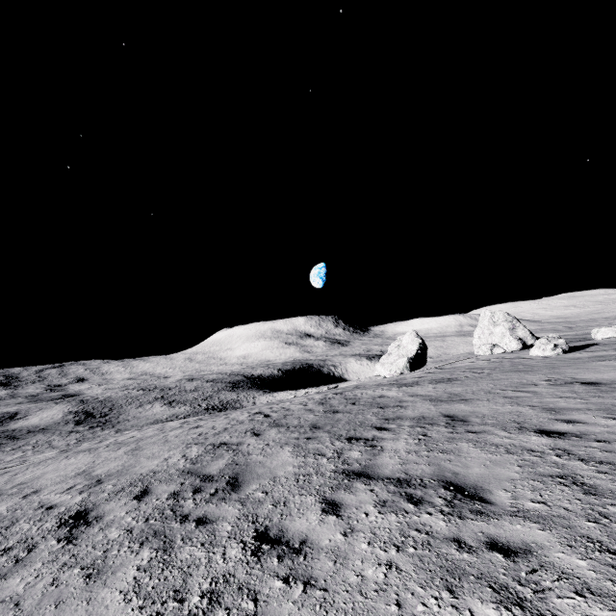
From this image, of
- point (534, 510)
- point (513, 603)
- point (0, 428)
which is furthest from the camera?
point (0, 428)

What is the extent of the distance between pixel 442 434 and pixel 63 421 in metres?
88.6

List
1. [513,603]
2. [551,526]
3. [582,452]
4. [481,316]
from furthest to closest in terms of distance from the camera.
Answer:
[481,316] → [582,452] → [551,526] → [513,603]

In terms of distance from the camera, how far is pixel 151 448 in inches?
424

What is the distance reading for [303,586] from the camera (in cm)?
318

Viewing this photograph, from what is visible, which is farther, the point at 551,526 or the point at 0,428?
the point at 0,428

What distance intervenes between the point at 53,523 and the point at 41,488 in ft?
12.2

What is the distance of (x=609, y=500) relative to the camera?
3.71 metres

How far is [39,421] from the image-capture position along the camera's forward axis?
71562 mm

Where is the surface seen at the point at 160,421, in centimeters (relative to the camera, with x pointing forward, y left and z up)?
(6091, 2922, -2236)

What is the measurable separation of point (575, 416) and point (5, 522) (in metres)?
12.3

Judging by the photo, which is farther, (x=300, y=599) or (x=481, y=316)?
(x=481, y=316)

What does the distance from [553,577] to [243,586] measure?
301cm

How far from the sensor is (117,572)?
153 inches

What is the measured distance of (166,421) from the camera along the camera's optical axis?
60.3 m

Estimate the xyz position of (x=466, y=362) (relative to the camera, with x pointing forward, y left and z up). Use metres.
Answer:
(26.70, -13.73, -4.71)

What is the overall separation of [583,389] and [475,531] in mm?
8905

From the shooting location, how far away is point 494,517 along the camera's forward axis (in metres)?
3.78

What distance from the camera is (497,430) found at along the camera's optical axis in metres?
6.84

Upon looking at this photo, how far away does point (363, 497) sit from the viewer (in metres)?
4.81

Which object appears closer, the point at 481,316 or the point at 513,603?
the point at 513,603

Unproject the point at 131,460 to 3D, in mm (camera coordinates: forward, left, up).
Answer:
(9391, 5385, -4651)

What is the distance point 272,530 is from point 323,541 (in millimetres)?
810
